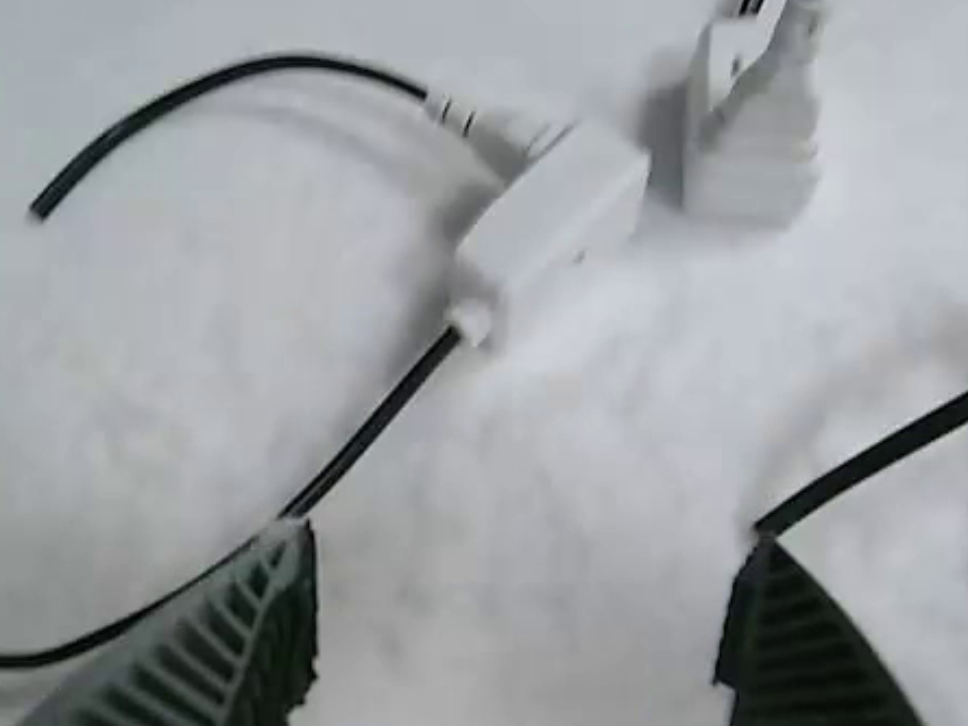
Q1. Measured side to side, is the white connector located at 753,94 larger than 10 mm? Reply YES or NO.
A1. YES

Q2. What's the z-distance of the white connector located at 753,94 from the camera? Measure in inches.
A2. roughly 8.0 in

